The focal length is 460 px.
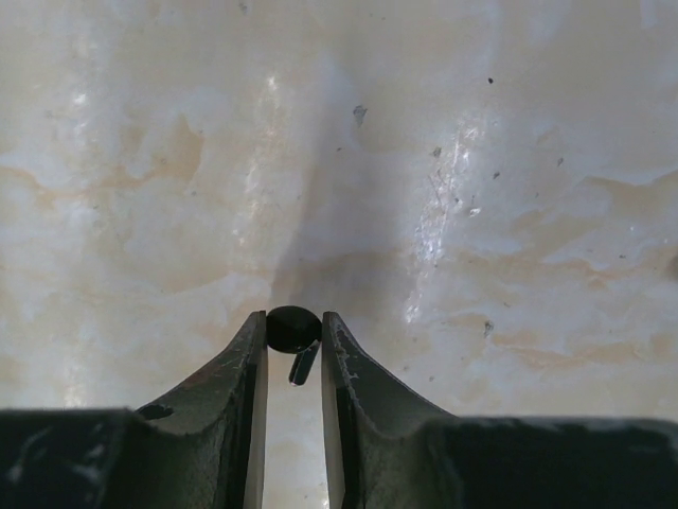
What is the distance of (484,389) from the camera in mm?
171

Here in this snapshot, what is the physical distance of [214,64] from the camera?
0.13m

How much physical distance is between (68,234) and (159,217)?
3.5 centimetres

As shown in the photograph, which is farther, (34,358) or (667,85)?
(34,358)

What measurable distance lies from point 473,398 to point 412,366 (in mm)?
27

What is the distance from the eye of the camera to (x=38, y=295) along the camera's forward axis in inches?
6.50

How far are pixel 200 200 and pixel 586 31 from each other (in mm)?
121

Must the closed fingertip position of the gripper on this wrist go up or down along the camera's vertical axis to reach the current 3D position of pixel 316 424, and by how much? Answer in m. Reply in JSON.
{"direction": "down", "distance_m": 0.046}

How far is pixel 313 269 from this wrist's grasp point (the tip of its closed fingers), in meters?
0.02

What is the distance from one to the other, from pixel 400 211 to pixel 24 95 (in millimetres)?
124

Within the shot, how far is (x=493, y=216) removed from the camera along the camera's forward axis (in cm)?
14.6

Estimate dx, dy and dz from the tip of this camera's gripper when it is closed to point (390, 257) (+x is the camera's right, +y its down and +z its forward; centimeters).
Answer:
(3.0, -2.1, 0.5)

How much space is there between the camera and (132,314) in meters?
0.17

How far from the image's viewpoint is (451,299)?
158mm

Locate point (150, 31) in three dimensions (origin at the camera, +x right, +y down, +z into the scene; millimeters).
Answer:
(-55, -65, 129)

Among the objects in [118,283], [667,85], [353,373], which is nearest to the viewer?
[353,373]

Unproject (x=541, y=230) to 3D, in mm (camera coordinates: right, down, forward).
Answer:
(63, -7, 147)

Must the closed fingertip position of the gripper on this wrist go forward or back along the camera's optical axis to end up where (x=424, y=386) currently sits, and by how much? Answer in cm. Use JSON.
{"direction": "forward", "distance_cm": 2.4}

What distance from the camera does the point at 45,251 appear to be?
0.518ft

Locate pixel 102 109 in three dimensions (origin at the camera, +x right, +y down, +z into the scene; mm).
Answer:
(-74, -45, 138)

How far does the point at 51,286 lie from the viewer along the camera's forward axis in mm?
163

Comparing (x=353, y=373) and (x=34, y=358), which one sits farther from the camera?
(x=34, y=358)

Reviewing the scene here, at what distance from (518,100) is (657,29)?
37 mm

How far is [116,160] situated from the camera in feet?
0.47

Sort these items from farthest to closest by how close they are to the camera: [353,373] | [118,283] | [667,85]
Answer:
[118,283] > [667,85] > [353,373]

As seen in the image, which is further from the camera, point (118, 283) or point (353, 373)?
point (118, 283)

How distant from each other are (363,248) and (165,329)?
8.1cm
